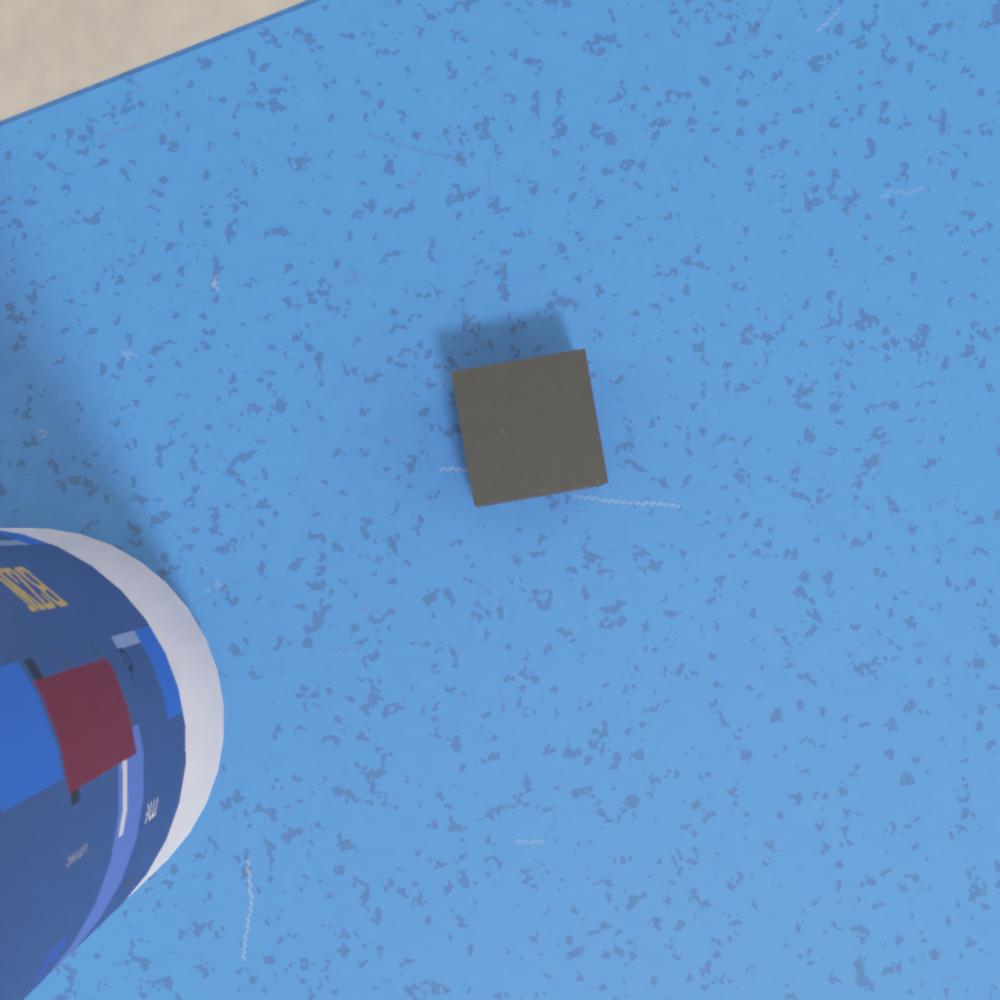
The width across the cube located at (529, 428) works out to 3 cm.
